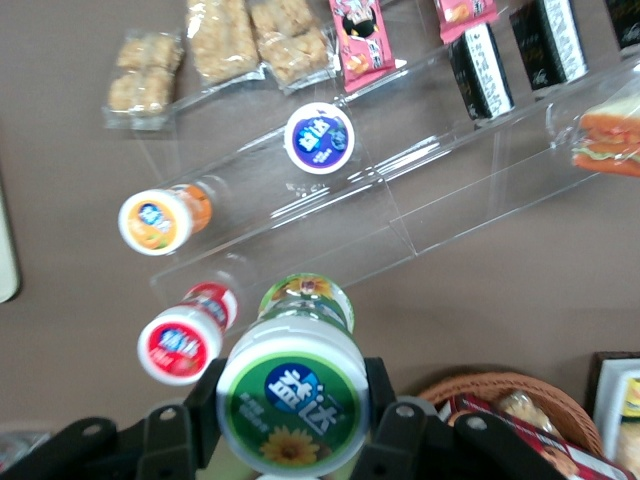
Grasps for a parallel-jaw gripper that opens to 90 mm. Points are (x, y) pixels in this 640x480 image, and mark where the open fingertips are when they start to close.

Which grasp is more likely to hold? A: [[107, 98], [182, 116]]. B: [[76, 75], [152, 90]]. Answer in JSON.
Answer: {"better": "A", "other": "finger_hits_object"}

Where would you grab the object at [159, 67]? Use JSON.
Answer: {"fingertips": [[111, 78], [183, 84]]}

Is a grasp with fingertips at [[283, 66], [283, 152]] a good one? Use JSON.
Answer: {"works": false, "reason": "finger_hits_object"}

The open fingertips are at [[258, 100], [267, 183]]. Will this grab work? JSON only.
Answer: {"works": false, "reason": "misses"}

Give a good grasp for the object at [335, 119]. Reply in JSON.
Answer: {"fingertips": [[284, 165], [357, 114]]}

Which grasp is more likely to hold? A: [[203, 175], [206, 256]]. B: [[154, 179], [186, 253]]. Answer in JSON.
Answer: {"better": "B", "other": "slips"}

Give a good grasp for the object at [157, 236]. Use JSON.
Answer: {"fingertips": [[149, 178], [185, 256]]}

